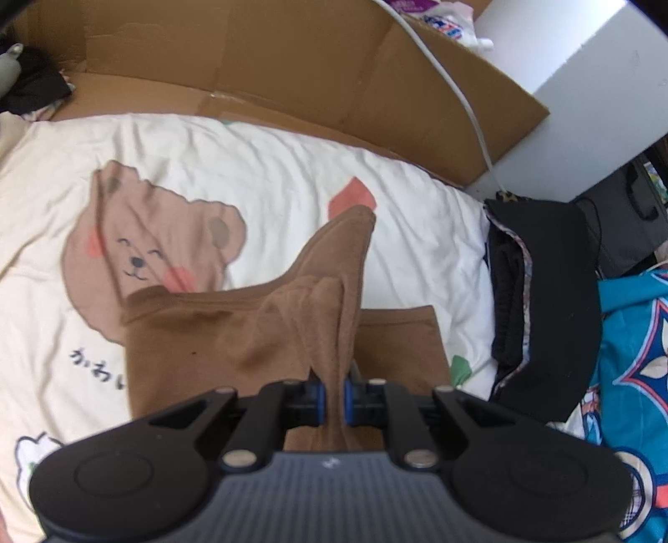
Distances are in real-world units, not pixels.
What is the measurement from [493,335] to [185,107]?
1.758 ft

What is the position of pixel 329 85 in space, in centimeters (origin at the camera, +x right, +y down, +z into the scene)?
(0.0, -28.3, 35.1)

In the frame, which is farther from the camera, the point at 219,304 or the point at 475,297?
the point at 475,297

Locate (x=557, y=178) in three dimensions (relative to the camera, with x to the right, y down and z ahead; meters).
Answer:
(0.385, -0.194, 0.391)

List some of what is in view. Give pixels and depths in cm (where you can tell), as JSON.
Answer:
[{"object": "blue patterned cloth", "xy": [635, 343]}, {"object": "brown fleece garment", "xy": [251, 334]}, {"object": "folded black garment", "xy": [543, 301], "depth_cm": 29.4}, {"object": "cream bear-print bedspread", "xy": [209, 167], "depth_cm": 31.8}, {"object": "white cable", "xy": [459, 96]}]

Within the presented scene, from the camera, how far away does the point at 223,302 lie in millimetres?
246

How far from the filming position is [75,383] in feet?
0.668

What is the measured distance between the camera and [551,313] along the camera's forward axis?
295 mm

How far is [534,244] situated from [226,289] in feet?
1.146

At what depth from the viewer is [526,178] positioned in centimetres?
41.1

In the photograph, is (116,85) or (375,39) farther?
(116,85)

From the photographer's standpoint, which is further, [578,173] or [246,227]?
[578,173]

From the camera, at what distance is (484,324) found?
36.8cm

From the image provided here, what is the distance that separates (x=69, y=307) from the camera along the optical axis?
0.222 meters

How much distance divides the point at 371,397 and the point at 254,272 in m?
0.224

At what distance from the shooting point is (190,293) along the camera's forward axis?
0.816 ft

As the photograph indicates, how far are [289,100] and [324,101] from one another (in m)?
0.052

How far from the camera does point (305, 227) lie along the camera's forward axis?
33.2 centimetres
